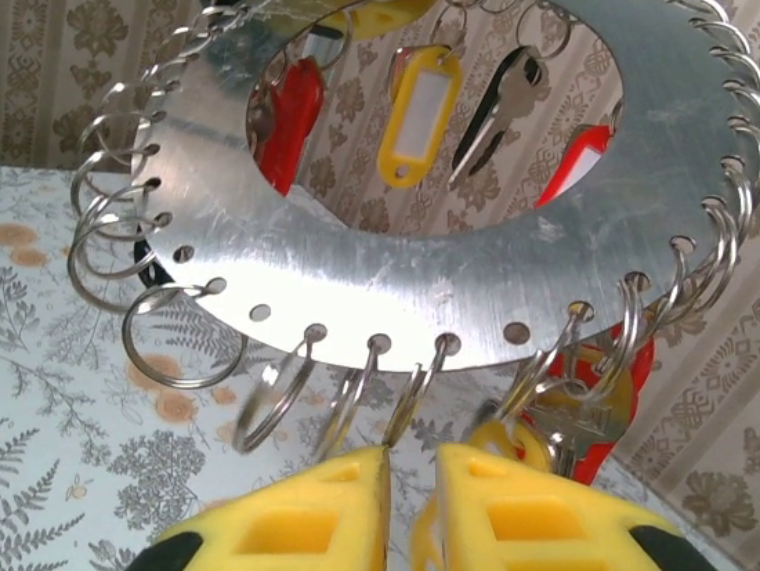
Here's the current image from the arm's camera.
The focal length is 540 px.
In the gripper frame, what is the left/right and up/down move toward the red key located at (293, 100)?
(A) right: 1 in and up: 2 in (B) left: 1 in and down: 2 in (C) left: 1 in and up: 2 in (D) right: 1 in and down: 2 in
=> C
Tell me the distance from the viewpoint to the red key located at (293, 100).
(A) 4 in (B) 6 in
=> B
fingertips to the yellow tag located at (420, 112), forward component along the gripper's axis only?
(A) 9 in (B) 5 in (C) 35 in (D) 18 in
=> B
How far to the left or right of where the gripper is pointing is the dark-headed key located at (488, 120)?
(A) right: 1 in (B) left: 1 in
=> A
